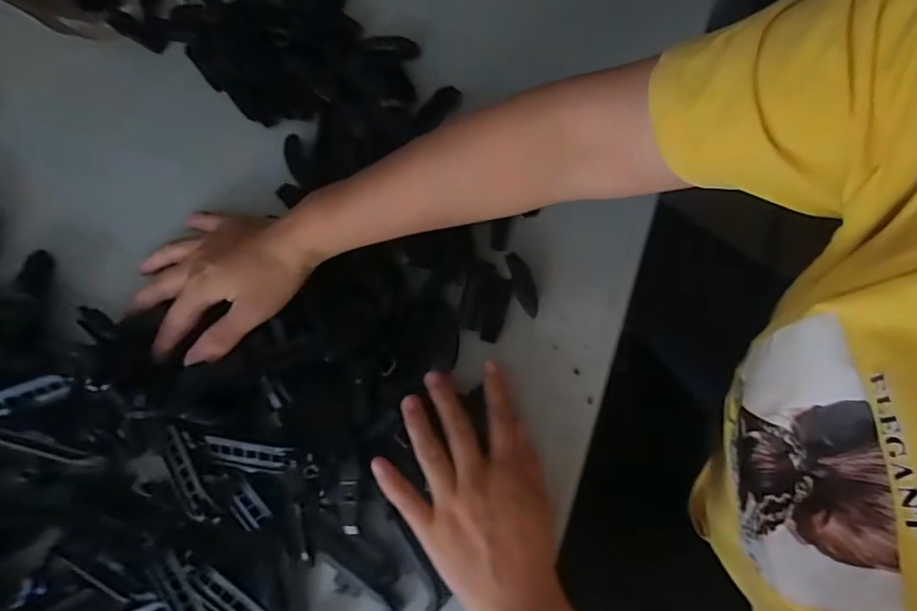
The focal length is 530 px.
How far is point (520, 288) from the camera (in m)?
0.409
